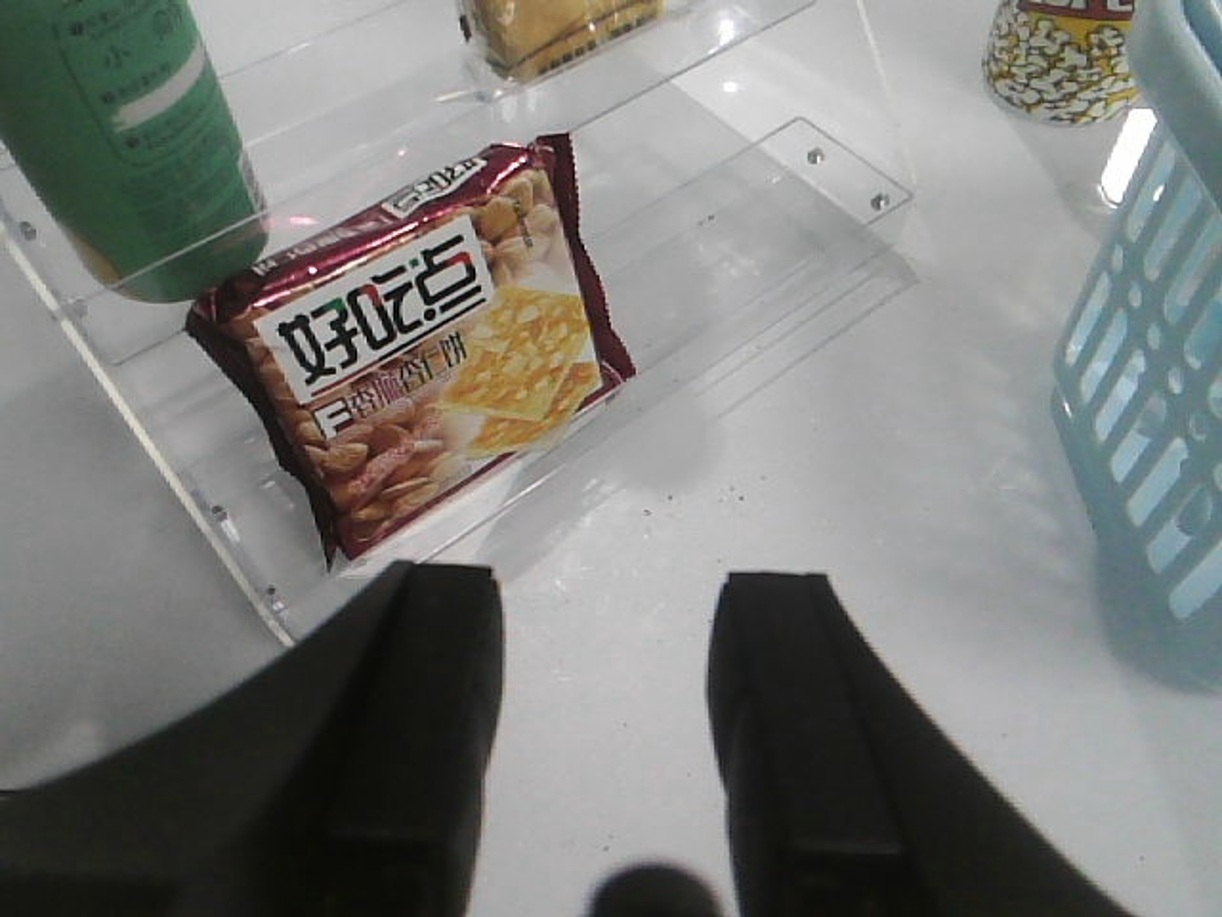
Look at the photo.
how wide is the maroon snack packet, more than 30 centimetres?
No
